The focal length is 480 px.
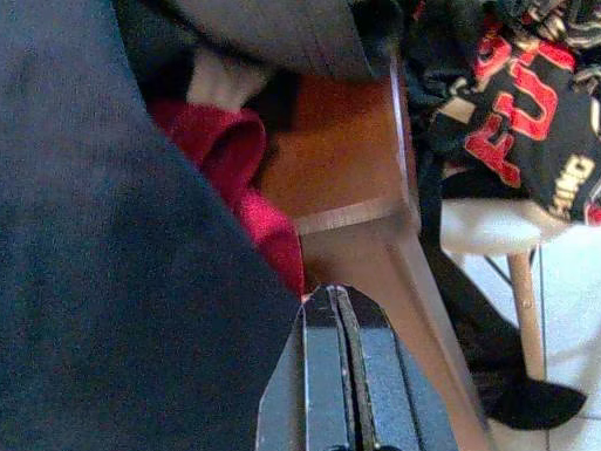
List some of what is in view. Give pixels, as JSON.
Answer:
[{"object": "brown wooden table", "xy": [332, 161]}]

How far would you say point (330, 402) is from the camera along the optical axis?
0.07 meters

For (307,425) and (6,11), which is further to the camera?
(6,11)

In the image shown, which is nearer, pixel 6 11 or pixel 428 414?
pixel 428 414

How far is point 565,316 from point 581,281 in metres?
0.07

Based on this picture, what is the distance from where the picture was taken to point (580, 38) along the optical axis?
0.39m

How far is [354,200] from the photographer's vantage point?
0.20 meters

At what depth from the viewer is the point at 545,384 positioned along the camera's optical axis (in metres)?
0.72

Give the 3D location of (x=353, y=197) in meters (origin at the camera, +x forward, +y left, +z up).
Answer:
(0.200, -0.022, 0.012)

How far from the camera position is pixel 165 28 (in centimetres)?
19.5

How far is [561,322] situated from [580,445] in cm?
19.4

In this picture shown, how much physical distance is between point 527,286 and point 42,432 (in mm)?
615

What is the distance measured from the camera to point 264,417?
0.07 meters

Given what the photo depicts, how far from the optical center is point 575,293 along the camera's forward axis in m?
0.82

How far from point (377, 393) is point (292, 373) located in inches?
0.56

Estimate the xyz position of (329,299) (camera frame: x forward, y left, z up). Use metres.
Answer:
(0.095, -0.006, -0.015)

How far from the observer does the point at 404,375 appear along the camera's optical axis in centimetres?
7.6
